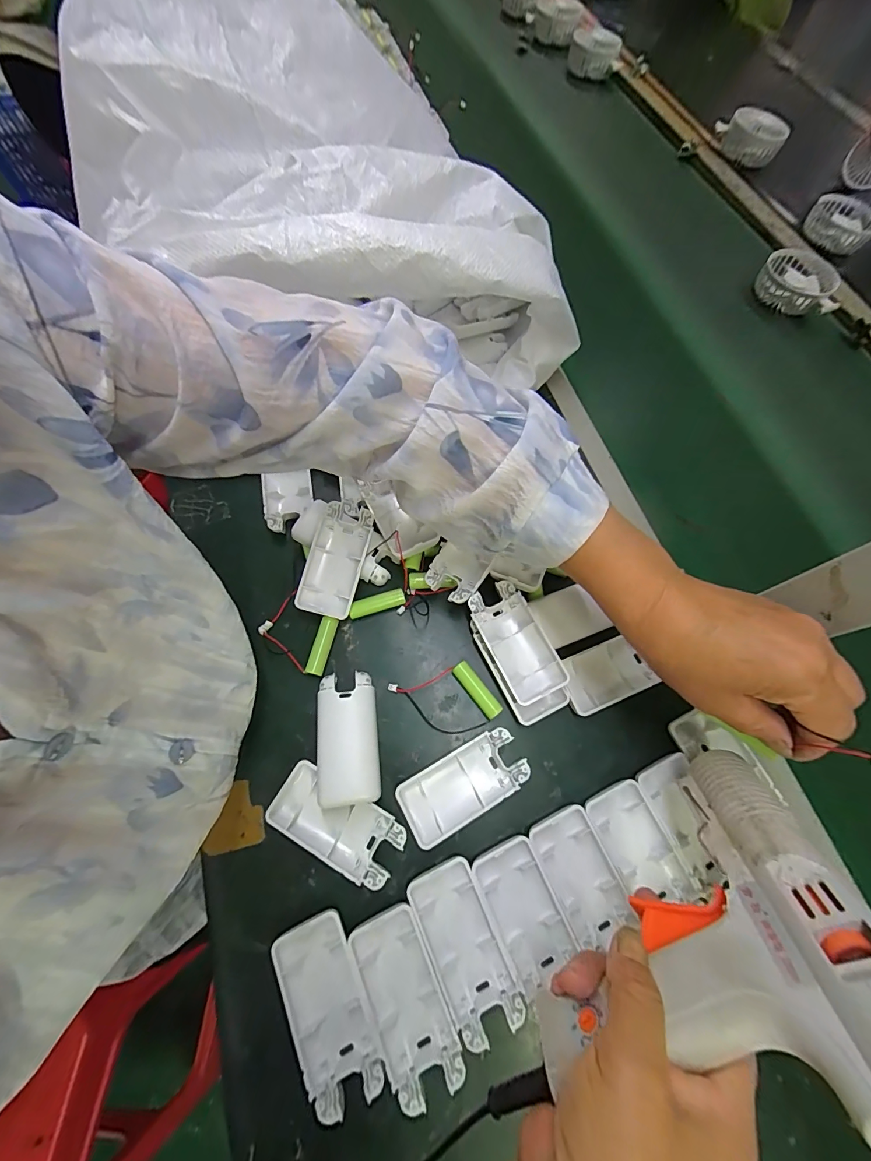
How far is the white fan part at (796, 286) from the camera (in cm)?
55.2
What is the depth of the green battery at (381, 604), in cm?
35.7
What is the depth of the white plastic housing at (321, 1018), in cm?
25.7
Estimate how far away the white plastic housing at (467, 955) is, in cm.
26.9
